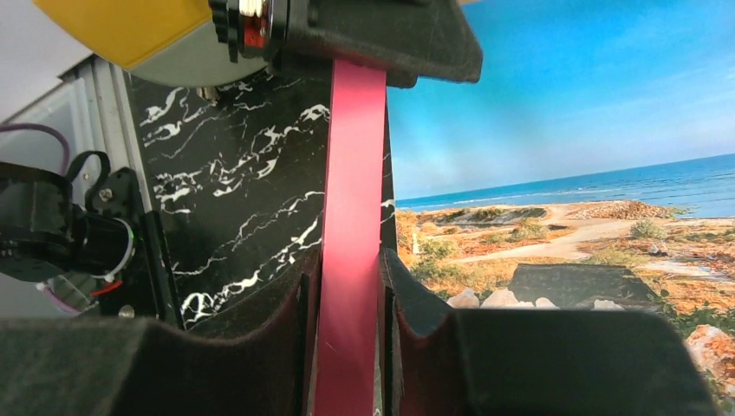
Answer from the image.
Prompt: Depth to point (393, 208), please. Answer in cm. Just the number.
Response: 33.5

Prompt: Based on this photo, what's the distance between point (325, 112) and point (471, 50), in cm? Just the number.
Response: 26.0

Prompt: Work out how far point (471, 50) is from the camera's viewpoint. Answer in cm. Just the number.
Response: 14.4

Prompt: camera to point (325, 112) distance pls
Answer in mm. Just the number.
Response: 387

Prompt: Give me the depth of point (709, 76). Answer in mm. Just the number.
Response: 285

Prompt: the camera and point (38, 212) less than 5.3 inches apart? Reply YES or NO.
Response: NO

